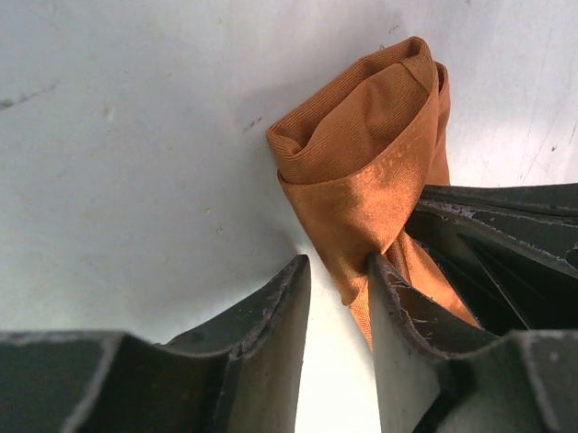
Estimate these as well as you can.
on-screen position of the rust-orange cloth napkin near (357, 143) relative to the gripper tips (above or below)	above
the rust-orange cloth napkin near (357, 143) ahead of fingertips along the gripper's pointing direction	14 millimeters
